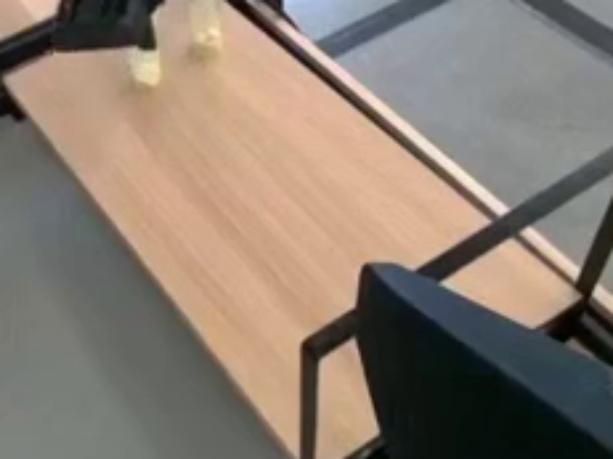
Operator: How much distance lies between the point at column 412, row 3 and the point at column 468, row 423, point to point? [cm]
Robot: approx 209.8 cm
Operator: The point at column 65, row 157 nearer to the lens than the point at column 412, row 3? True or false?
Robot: true
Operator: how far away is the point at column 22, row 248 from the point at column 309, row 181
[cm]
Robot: The distance is about 21.4 cm.
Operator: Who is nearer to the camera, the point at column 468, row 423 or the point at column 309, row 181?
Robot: The point at column 468, row 423 is nearer.
